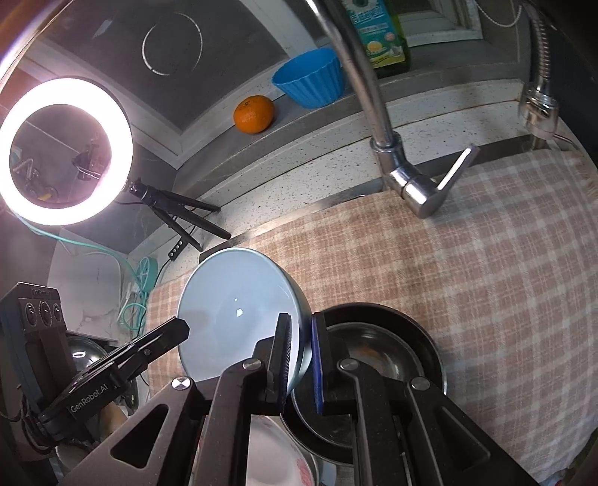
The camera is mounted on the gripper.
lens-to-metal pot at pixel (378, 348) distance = 16.4 centimeters
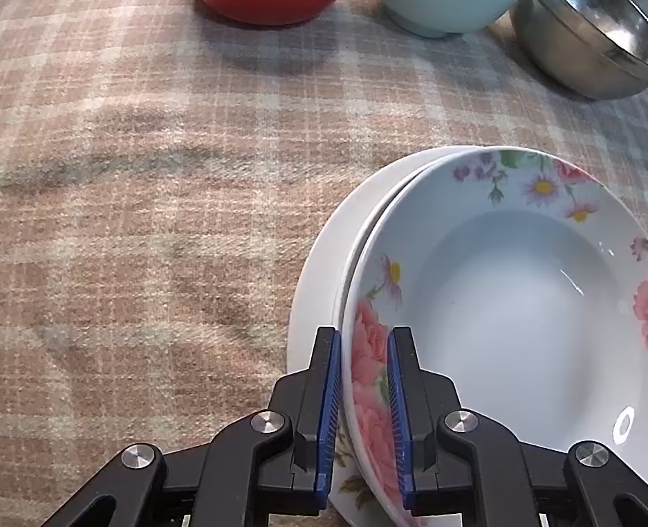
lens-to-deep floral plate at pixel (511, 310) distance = 17.3 centimeters
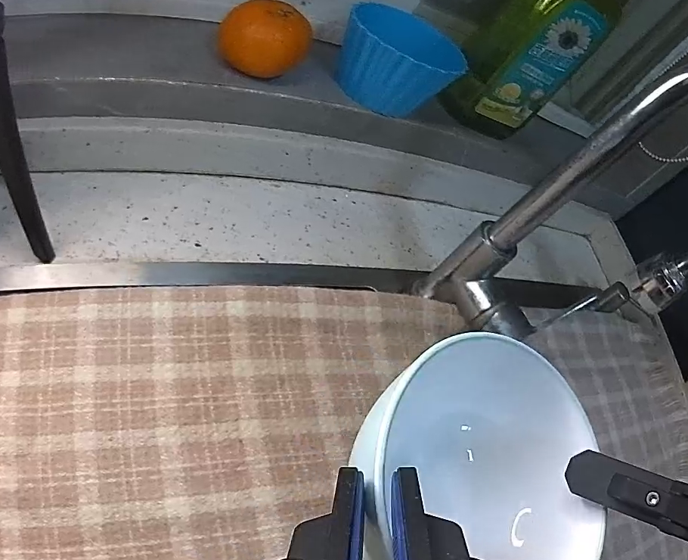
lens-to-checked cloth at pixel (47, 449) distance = 20.0 centimeters
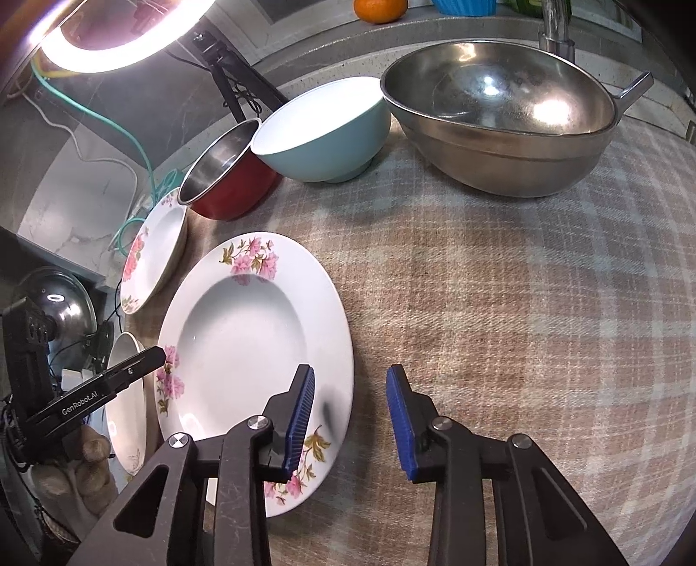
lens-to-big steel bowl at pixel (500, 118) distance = 13.1 centimeters
